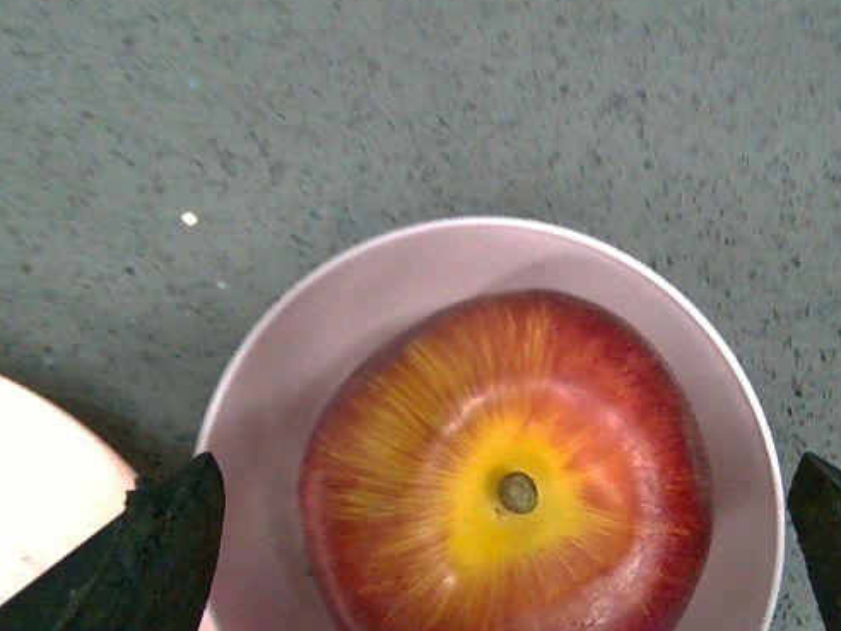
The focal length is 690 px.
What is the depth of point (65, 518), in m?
0.165
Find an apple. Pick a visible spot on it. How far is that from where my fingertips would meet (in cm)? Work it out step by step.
Where the fingertips would meet: at (504, 478), depth ≈ 10.2 cm
Apple: at (506, 505), depth ≈ 11.1 cm
Forward = object depth - fingertip depth = 11.1 - 10.2 = 0.9 cm
Right of the fingertips ≈ 0.1 cm
Down from the fingertips ≈ 0.6 cm
Straight-line distance = √(forward² + right² + down²) = √(0.9² + 0.1² + 0.6²) = 1.1 cm
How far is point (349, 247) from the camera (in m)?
0.200
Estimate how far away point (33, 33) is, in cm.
21.8
